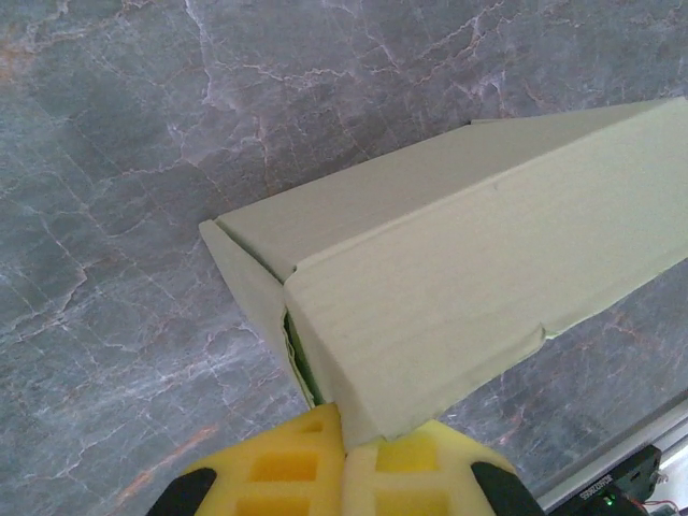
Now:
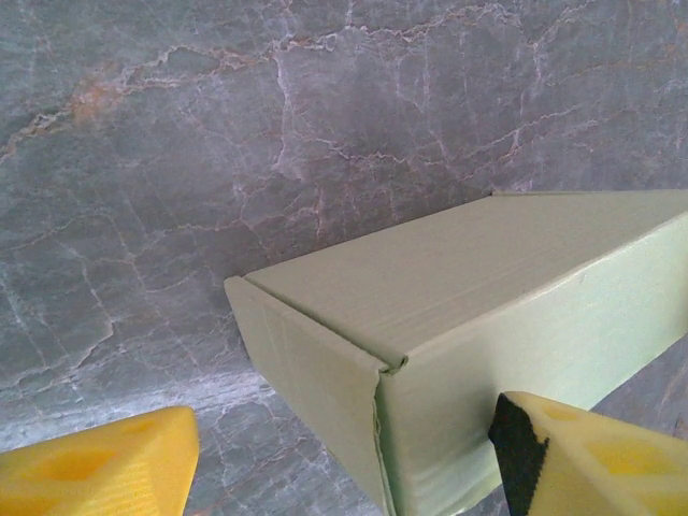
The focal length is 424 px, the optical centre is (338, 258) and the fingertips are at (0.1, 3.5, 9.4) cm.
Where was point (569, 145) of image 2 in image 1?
[545, 24]
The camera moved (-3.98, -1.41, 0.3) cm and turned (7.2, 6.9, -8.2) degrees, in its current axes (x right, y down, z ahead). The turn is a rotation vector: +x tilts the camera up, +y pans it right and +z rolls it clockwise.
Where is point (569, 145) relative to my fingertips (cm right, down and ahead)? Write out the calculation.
Same point in image 1: (545, 24)
Lens distortion: small
Corrected for the turn = (545, 24) rotated by (-7.2, -6.9, 8.2) degrees = (500, 123)
Shift in x = 500 - 569 = -69 px
Pixels from centre = 500 - 338 = 162 px
Depth = (focal length * move right - pixels from centre * move ahead) / shift = (424 * (-3.98) - 162 * 0.3) / (-69) = (-1687.52 - 48.6) / (-69) = -1736.12 / (-69) = 25.2 cm
Right of the camera = (x - centre x) * depth / focal length = (569 - 338) * 25.2 / 424 = 13.7 cm
Down from the camera = (y - centre y) * depth / focal length = (145 - 258) * 25.2 / 424 = -6.7 cm
Offset = (right, down, depth) - fingertips = (13.7, -6.7, 25.2) - (0.1, 3.5, 9.4) = (13.6, -10.2, 15.8) cm
If I closed now, would that point be between the fingertips? no
